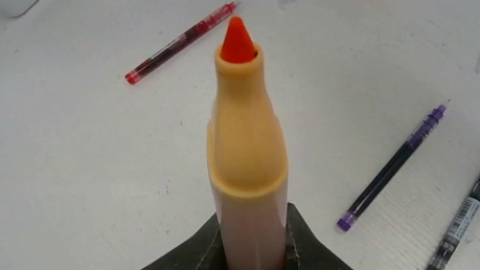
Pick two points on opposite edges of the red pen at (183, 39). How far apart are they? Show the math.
True size: about 12.1 cm
Opposite edges: (128, 80), (239, 0)
Size in the image = sqrt((239 - 128)^2 + (80 - 0)^2) = 137 px
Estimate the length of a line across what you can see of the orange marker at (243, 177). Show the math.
True size: about 1.4 cm
Opposite edges: (210, 181), (286, 174)
Size in the image = sqrt((286 - 210)^2 + (181 - 174)^2) = 76 px
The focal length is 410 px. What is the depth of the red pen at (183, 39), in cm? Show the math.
Depth = focal length * true size / size in the image = 410 * 12.1 / 137 = 36.2 cm
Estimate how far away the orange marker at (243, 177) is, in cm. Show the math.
Depth = focal length * true size / size in the image = 410 * 1.4 / 76 = 7.6 cm
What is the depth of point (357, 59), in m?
0.326
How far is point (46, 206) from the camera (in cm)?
34.9
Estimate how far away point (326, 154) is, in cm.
31.0
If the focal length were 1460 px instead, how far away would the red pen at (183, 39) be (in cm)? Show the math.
Depth = focal length * true size / size in the image = 1460 * 12.1 / 137 = 128.9 cm
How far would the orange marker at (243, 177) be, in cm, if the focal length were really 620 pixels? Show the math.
Depth = focal length * true size / size in the image = 620 * 1.4 / 76 = 11.4 cm
